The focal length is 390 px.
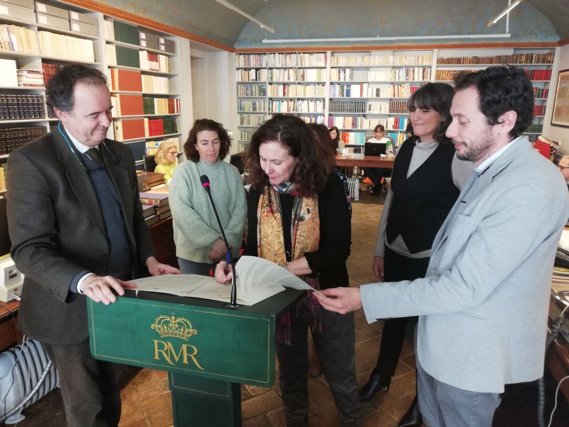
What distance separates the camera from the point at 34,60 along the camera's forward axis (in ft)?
15.0

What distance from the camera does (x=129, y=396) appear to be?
95.9 inches

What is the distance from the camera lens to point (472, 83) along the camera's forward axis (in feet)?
3.86

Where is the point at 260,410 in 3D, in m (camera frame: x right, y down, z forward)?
(-0.14, 1.16, 2.32)

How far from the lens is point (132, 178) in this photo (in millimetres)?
1759

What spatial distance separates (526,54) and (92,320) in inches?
392

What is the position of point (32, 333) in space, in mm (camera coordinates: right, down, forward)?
(-953, 455, 1488)

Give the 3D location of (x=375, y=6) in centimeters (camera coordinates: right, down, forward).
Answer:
(196, -446, 850)

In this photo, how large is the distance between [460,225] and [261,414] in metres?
1.72

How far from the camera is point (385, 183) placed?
355 inches

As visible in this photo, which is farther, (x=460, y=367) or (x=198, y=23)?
(x=198, y=23)

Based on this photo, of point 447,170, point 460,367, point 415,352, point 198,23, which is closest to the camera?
point 460,367

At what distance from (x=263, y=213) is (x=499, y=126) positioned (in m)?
0.98

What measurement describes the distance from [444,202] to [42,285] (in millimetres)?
1855

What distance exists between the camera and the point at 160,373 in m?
2.66

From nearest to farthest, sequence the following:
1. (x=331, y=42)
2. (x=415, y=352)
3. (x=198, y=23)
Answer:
(x=415, y=352) → (x=198, y=23) → (x=331, y=42)

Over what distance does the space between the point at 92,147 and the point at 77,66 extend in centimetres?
30

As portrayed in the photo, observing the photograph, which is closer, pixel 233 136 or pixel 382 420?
pixel 382 420

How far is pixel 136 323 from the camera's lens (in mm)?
1124

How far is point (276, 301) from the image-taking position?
110cm

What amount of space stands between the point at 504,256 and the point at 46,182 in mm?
1458

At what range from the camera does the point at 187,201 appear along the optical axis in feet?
8.75

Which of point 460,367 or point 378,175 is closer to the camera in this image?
point 460,367
